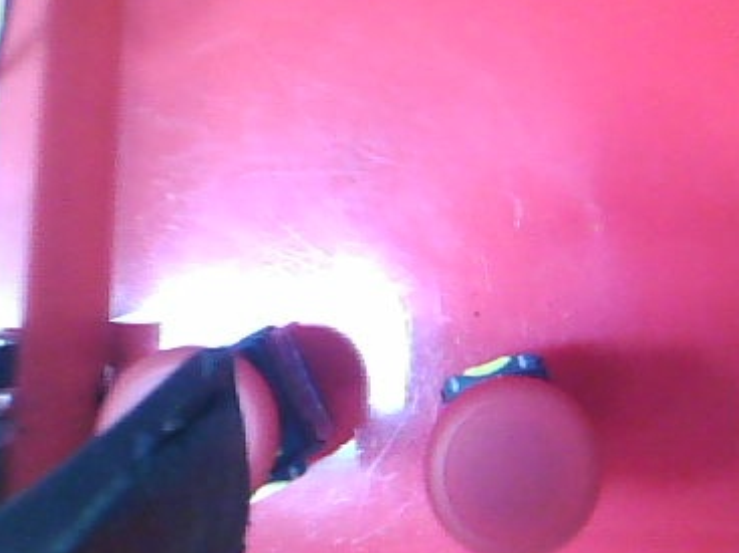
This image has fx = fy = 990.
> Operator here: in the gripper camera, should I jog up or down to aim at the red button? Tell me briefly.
Move down in the image.
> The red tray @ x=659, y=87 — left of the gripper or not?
no
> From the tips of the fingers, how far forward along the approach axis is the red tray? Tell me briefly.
19.0cm.
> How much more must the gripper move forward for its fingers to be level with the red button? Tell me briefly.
About 7.5cm along the axis.
